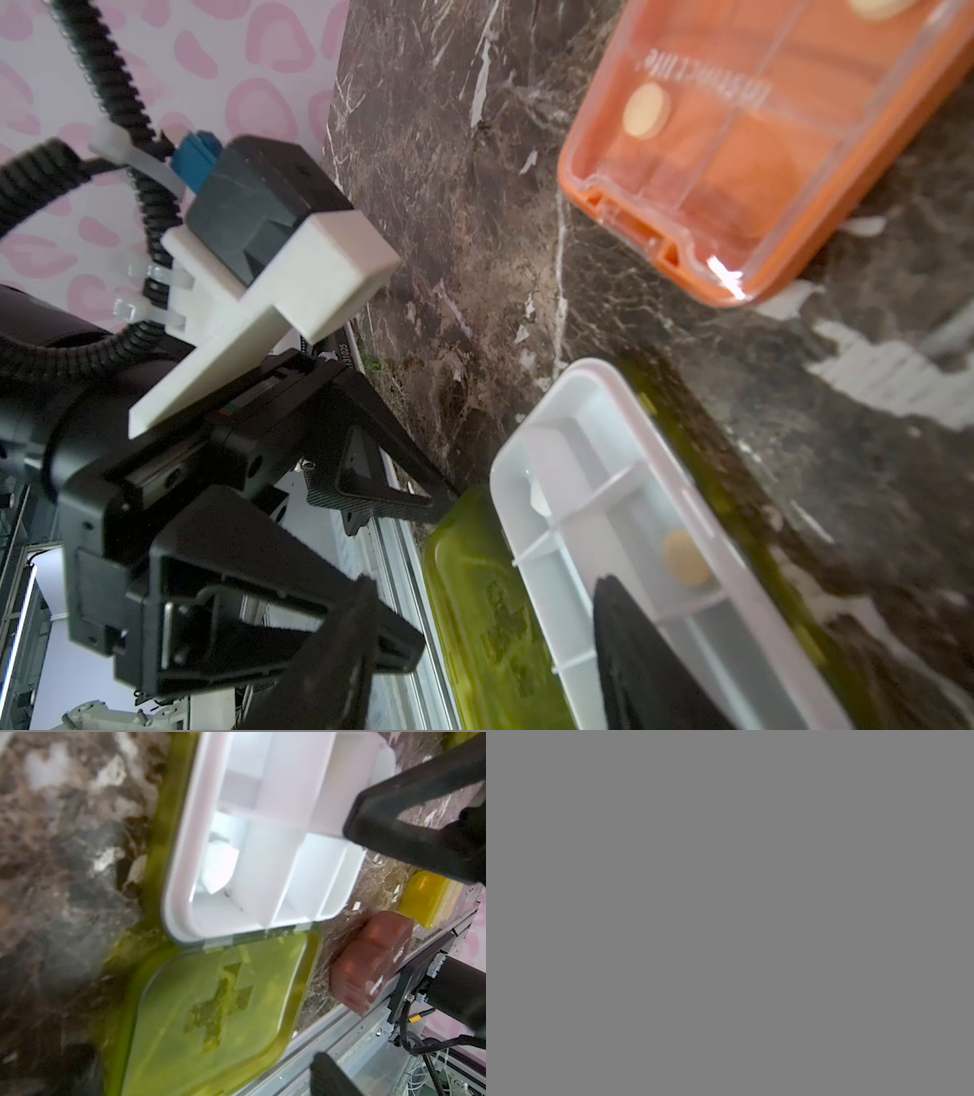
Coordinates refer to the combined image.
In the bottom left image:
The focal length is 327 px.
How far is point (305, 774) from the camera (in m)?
0.08
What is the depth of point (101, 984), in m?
0.09
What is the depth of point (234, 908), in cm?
9.4
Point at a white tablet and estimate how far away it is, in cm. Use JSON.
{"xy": [218, 867], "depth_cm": 8.8}
